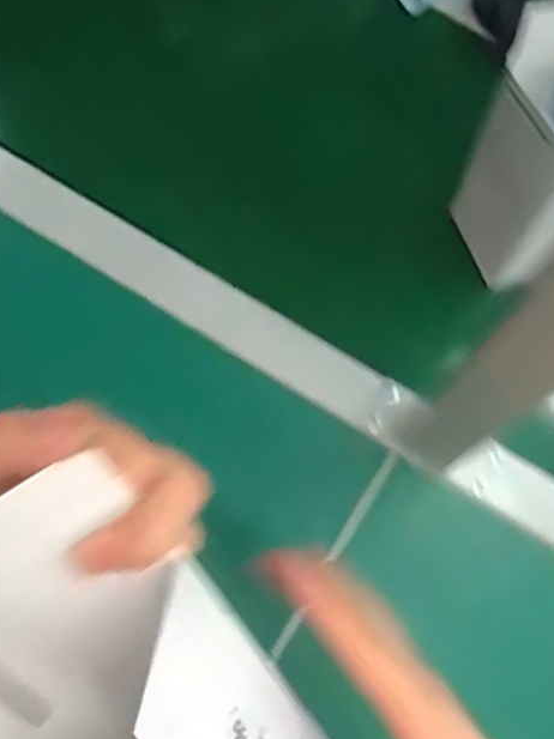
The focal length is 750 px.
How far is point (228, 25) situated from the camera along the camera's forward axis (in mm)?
784

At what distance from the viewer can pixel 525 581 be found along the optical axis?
0.50m

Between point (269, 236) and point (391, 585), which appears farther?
point (269, 236)

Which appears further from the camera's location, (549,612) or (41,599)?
(549,612)

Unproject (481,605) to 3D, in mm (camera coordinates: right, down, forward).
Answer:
(139, 161, 507)

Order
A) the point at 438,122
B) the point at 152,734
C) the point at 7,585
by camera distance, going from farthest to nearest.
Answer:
the point at 438,122 > the point at 7,585 > the point at 152,734

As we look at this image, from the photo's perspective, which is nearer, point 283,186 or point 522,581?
point 522,581

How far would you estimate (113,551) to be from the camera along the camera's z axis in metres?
0.23

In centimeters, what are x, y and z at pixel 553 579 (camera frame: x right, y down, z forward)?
(18.4, 13.9, 49.3)

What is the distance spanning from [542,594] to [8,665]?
36.9 centimetres

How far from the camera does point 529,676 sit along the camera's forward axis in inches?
19.28

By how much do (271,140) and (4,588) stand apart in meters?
0.77

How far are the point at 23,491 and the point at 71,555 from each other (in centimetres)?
2.6

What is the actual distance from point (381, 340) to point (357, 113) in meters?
0.31

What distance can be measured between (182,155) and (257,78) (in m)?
0.12

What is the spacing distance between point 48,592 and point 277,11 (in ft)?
2.39

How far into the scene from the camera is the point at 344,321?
103.9cm

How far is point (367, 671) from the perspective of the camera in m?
0.28

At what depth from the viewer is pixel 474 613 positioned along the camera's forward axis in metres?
0.51

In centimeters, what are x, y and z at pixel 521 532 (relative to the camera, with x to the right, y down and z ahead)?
(16.6, 11.1, 50.4)

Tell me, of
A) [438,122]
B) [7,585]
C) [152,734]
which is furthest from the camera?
[438,122]

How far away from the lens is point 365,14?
840 millimetres

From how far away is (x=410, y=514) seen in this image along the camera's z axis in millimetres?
525
